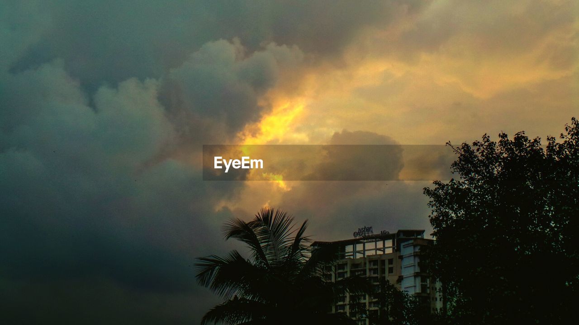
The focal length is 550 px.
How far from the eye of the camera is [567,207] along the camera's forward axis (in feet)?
55.4

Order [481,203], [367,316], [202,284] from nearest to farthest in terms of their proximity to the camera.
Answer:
[202,284]
[481,203]
[367,316]

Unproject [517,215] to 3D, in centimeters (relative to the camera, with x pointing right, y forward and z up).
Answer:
(792, 1912, -185)

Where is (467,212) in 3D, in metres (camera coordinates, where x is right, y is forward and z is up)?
(6.81, 20.98, -1.92)

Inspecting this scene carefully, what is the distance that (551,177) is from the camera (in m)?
19.6

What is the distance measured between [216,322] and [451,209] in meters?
10.6

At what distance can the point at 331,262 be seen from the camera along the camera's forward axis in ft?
61.2

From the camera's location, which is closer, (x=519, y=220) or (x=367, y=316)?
(x=519, y=220)

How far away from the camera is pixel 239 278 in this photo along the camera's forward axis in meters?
17.4

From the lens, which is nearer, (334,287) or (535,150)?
(334,287)

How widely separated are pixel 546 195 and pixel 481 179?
356cm

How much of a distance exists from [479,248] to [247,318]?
8.12m

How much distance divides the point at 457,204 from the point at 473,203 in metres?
0.90

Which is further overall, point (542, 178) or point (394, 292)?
point (394, 292)

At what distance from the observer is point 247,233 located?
726 inches

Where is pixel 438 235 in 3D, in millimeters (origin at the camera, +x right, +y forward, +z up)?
(5990, 22031, -2927)

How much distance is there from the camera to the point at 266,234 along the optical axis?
1869 cm

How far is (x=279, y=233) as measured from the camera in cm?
1870

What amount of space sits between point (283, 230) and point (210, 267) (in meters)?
2.95

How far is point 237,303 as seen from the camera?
17.2 metres

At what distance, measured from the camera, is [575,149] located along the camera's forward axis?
796 inches

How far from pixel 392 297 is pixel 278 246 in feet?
58.0

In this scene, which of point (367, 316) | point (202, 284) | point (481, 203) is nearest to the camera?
point (202, 284)
